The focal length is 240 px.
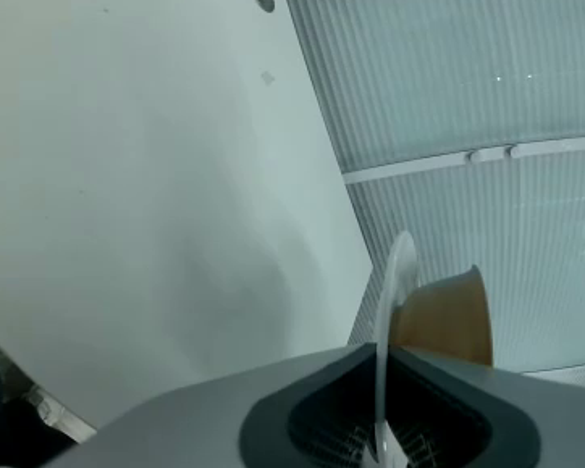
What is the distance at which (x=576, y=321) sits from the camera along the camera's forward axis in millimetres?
476

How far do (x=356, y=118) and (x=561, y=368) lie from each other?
4.848ft

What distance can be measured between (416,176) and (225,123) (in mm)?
466

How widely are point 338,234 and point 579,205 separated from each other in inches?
25.98

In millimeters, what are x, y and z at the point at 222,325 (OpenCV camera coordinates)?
(-87, 106, 293)

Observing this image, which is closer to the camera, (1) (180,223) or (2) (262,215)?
(1) (180,223)

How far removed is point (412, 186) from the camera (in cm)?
57.4

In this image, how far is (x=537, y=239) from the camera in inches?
17.68

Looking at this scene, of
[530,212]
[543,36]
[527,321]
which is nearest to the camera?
[543,36]

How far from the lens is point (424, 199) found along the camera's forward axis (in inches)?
22.68

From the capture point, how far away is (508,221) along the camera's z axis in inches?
18.80

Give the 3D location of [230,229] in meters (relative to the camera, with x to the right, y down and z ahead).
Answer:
(-0.078, -0.005, 0.321)

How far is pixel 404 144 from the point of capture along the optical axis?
21.10 inches

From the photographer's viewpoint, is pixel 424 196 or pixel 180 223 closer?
pixel 180 223

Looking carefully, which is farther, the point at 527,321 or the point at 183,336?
the point at 527,321

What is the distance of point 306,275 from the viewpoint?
43.8 centimetres

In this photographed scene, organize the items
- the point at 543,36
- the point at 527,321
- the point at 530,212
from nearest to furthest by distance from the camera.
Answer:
1. the point at 543,36
2. the point at 530,212
3. the point at 527,321

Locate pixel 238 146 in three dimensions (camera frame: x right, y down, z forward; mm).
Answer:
(-78, -119, 339)

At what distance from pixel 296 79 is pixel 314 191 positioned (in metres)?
0.226

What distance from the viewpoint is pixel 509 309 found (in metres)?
0.603

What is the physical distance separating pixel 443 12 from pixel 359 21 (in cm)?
18.7

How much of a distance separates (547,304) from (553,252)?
0.808 ft

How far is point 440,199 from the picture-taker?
1.813 feet
